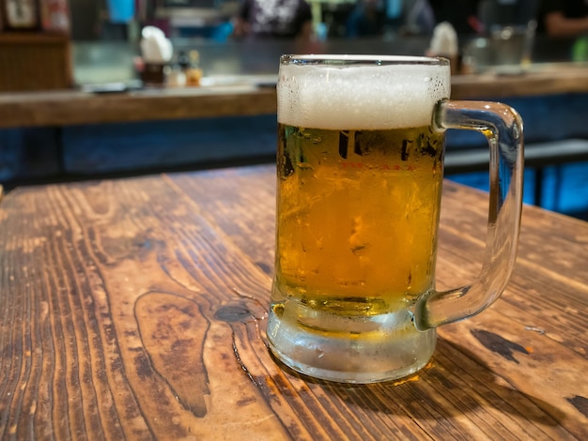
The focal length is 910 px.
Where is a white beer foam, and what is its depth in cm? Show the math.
Location: (360, 96)
Edge pixels: (279, 98), (448, 92)
Span in the image = √((448 − 279)² + (98 − 92)²) = 169 px
True span ≈ 8.1 cm
Distance = focal length × true span / span in the image = 910 × 8.1 / 169 = 43.6 cm
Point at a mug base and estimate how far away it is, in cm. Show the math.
Location: (351, 347)
Edge pixels: (269, 342), (434, 349)
Span in the image = √((434 − 269)² + (349 − 342)²) = 165 px
True span ≈ 8.1 cm
Distance = focal length × true span / span in the image = 910 × 8.1 / 165 = 44.7 cm
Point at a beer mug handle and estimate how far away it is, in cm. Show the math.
Location: (498, 213)
Edge pixels: (468, 316), (500, 104)
Span in the image = √((500 − 468)² + (316 − 104)²) = 214 px
True span ≈ 10.2 cm
Distance = focal length × true span / span in the image = 910 × 10.2 / 214 = 43.4 cm
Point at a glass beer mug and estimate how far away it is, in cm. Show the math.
Location: (377, 213)
Edge pixels: (357, 382), (394, 58)
Span in the image = √((394 − 357)² + (382 − 58)²) = 326 px
True span ≈ 15.9 cm
Distance = focal length × true span / span in the image = 910 × 15.9 / 326 = 44.4 cm
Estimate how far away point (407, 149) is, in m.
0.436
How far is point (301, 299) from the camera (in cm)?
45.5
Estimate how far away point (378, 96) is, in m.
0.432
